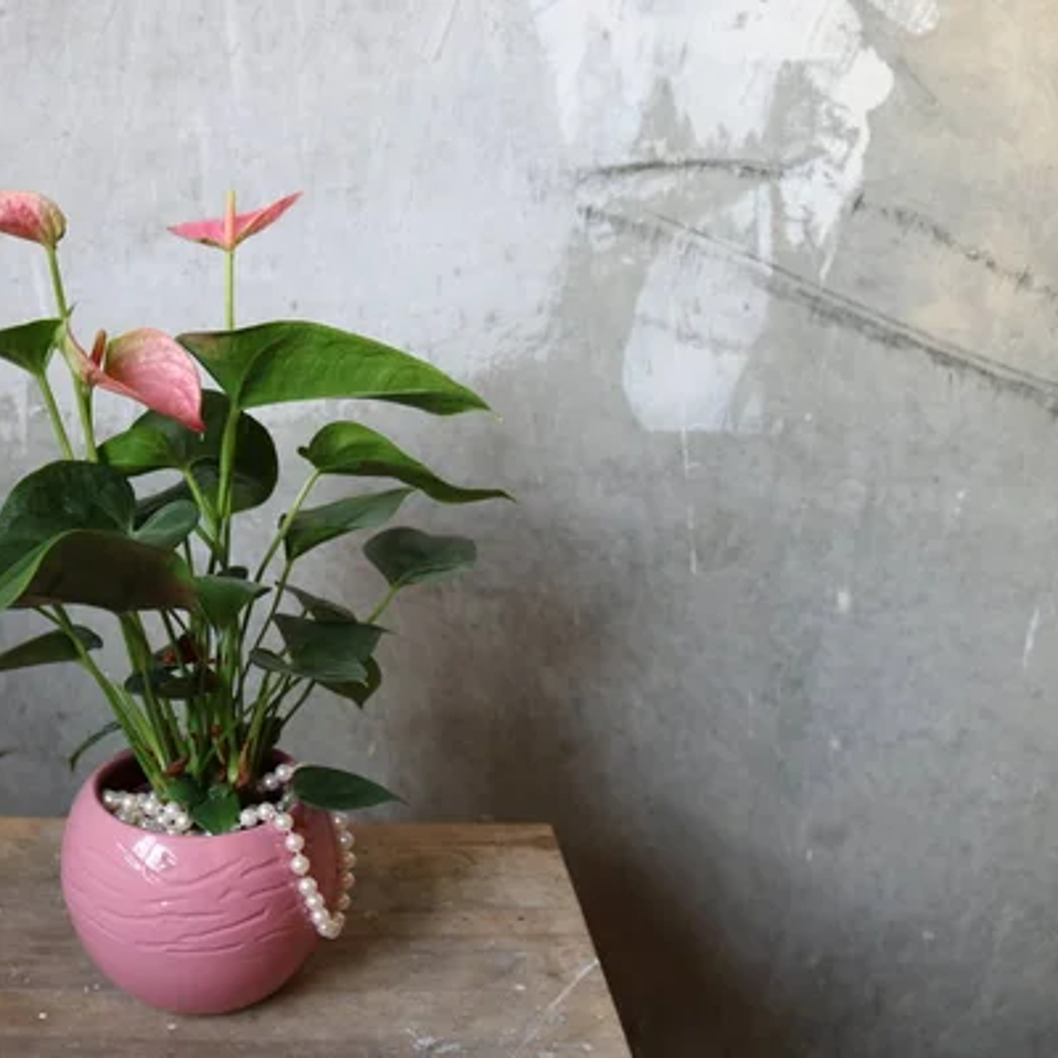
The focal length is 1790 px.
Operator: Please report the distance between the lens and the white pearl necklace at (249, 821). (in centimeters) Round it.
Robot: approx. 89 cm
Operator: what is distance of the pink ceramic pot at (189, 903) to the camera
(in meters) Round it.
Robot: approx. 0.87 m
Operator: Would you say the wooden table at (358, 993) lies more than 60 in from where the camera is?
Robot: no
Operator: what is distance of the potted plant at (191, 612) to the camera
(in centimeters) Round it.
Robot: approx. 84 cm
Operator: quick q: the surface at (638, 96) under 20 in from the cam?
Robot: no
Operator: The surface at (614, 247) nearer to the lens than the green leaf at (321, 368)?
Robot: no
